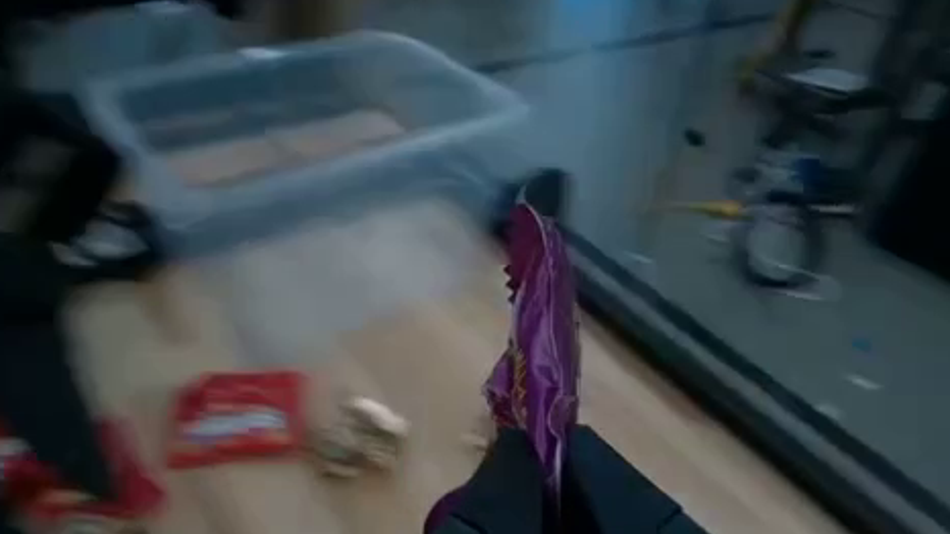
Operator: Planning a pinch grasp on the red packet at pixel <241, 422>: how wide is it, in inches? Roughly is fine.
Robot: It measures about 3 in.
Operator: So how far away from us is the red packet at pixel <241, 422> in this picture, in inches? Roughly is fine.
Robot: Approximately 16 in.
